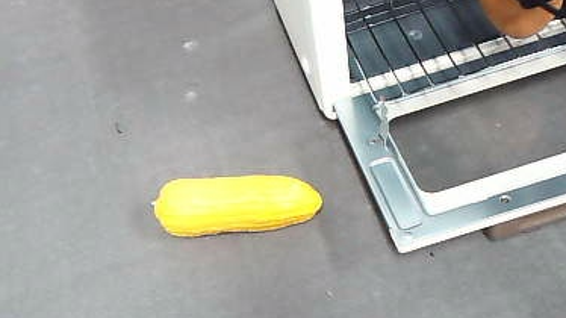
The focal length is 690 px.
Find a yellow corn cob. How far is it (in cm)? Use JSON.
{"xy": [256, 203], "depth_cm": 54.7}
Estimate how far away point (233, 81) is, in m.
0.678
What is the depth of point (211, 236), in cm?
57.8
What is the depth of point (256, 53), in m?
0.695
